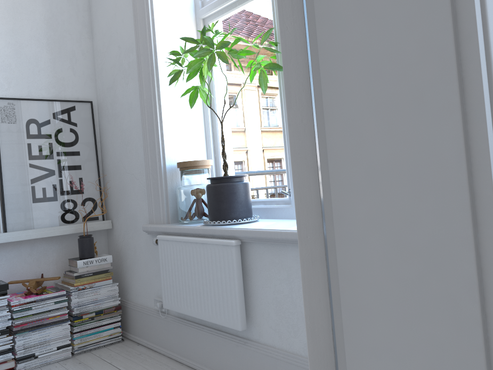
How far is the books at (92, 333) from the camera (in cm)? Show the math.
Edge pixels: (71, 338), (116, 328)
Actual size ≈ 28.8 cm
Apparent size = √((116 − 71)² + (338 − 328)²) = 46 px
Focal length ≈ 470 px
Depth = focal length × actual size / apparent size = 470 × 28.8 / 46 = 294.3 cm
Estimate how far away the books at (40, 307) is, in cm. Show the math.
Edge pixels: (19, 311), (67, 301)
Actual size ≈ 28.9 cm
Apparent size = √((67 − 19)² + (311 − 301)²) = 49 px
Depth = focal length × actual size / apparent size = 470 × 28.9 / 49 = 277.2 cm
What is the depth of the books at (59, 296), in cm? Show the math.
Edge pixels: (33, 300), (66, 297)
Actual size ≈ 20.0 cm
Apparent size = √((66 − 33)² + (300 − 297)²) = 33 px
Depth = focal length × actual size / apparent size = 470 × 20.0 / 33 = 284.8 cm
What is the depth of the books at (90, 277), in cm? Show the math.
Edge pixels: (62, 280), (112, 275)
Actual size ≈ 31.5 cm
Apparent size = √((112 − 62)² + (280 − 275)²) = 50 px
Depth = focal length × actual size / apparent size = 470 × 31.5 / 50 = 296.1 cm
